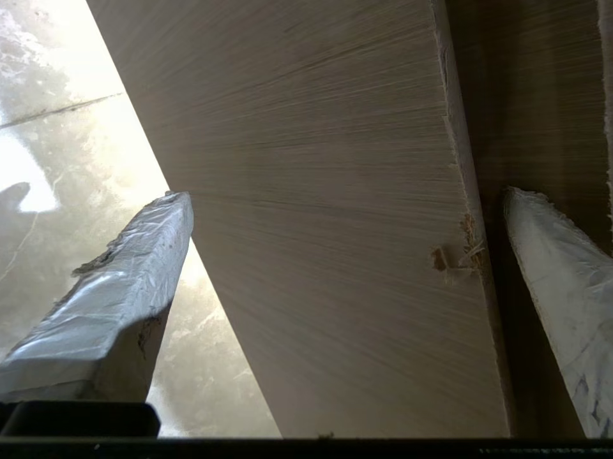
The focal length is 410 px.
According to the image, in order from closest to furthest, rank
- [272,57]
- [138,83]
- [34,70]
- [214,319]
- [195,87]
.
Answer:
[272,57], [195,87], [138,83], [34,70], [214,319]

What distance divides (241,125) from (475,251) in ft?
0.371

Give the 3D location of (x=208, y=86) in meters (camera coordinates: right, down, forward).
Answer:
(-0.045, -0.065, 0.188)

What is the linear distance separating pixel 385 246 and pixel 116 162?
43.6cm

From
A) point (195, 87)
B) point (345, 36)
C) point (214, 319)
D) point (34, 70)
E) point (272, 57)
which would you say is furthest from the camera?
point (214, 319)

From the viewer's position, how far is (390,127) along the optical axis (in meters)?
0.119

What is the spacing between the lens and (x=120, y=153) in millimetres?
489

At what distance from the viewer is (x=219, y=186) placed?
8.89 inches

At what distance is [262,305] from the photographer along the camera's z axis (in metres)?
0.255

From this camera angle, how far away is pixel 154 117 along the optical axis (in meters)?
0.258

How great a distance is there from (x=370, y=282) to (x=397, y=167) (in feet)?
0.170

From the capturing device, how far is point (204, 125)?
0.683ft

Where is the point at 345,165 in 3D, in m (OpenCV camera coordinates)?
(0.013, -0.022, 0.140)

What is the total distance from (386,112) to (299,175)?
0.054 meters

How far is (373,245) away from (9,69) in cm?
45.8

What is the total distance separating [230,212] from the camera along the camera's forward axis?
0.752 feet

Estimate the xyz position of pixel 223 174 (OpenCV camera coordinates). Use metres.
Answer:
(-0.043, -0.028, 0.216)

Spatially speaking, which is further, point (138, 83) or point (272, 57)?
point (138, 83)

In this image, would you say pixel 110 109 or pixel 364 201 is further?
pixel 110 109

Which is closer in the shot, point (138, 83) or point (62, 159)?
point (138, 83)

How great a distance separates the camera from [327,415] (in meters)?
0.255

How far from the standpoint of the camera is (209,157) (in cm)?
22.0

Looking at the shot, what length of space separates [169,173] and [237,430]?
0.487m
